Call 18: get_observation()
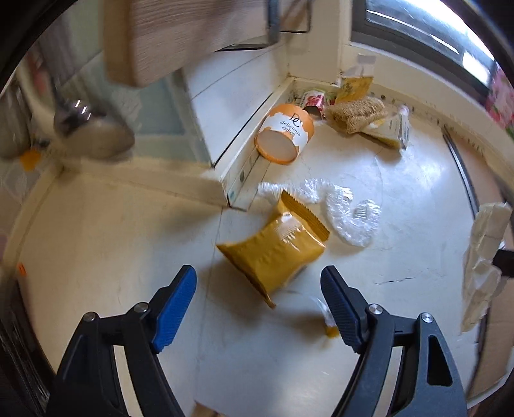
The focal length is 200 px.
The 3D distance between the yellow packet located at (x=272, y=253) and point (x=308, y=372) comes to 10 centimetres.
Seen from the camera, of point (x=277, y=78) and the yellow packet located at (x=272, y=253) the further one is point (x=277, y=78).
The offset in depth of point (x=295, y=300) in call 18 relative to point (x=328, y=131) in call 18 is -11 centimetres.
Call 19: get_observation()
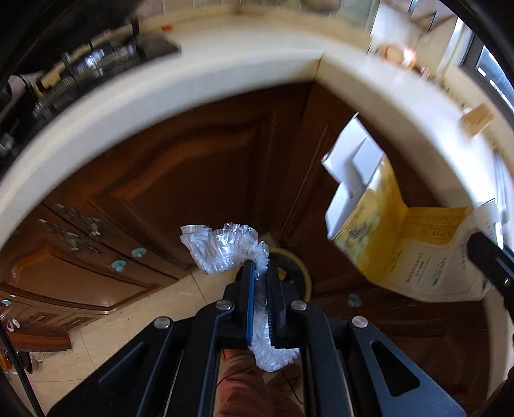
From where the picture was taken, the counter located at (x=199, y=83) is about 14 centimetres away.
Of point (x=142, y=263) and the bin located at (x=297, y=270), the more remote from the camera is the bin located at (x=297, y=270).
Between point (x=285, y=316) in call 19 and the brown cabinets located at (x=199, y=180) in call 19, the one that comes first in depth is point (x=285, y=316) in call 19.
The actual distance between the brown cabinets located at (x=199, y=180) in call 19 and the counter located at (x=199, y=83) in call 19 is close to 17 centimetres.
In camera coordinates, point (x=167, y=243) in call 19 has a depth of 41 centimetres.
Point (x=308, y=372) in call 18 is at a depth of 11 centimetres.
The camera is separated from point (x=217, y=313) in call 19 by 7 centimetres.
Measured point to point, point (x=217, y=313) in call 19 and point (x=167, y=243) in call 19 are 39 centimetres apart.
